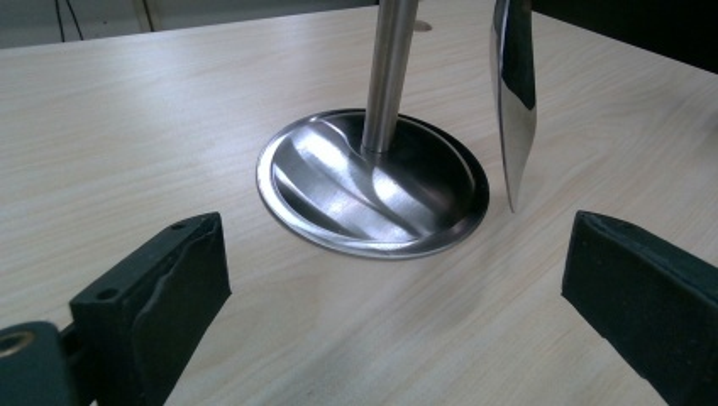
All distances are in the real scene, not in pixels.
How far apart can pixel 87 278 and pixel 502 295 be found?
0.634ft

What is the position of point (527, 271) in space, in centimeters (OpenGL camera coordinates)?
(8.8, -3.6, -19.1)

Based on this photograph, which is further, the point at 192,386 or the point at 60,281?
the point at 60,281

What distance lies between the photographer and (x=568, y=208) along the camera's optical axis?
231 millimetres

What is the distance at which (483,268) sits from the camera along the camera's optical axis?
190mm

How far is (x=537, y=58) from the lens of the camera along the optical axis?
424 mm

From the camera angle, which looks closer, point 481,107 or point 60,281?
point 60,281

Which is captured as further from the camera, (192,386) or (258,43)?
(258,43)

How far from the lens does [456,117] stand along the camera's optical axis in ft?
0.992

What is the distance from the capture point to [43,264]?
167 millimetres

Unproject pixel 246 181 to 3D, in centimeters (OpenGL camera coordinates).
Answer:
(-6.8, 1.3, -22.1)

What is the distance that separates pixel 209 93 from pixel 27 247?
16.6 cm

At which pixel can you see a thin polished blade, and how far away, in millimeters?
[513,93], 152 millimeters

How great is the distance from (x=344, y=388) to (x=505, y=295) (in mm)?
90

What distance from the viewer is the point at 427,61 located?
15.15 inches

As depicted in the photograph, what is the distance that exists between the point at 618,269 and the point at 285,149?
19.8 centimetres

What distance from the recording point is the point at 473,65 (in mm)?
389

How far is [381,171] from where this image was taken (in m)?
0.227
